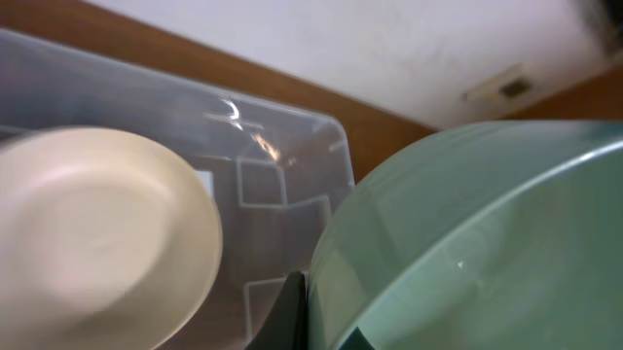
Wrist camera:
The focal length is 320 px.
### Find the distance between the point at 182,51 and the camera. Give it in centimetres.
46.5

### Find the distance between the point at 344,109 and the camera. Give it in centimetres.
65.7

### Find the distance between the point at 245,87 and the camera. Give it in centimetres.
51.5

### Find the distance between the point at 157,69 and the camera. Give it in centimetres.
43.1

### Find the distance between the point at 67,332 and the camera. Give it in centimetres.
26.1

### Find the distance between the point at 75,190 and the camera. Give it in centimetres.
30.1

